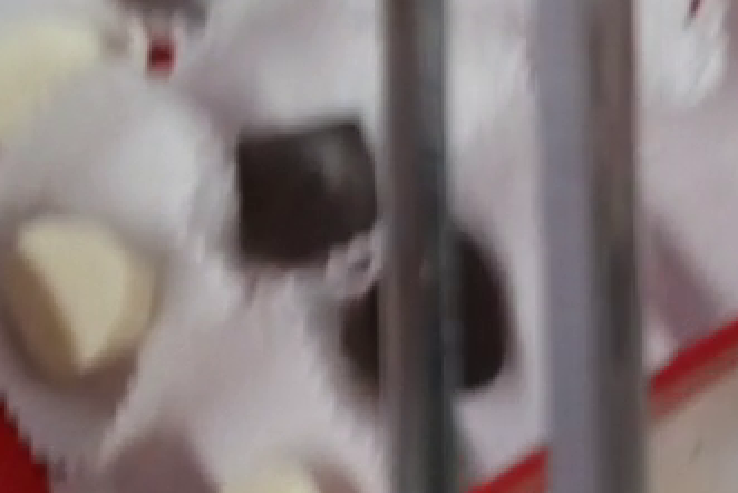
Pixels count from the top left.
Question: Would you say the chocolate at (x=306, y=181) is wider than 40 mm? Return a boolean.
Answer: False

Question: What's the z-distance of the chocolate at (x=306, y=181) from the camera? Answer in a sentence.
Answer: The distance between the lens and the chocolate at (x=306, y=181) is 22 cm.

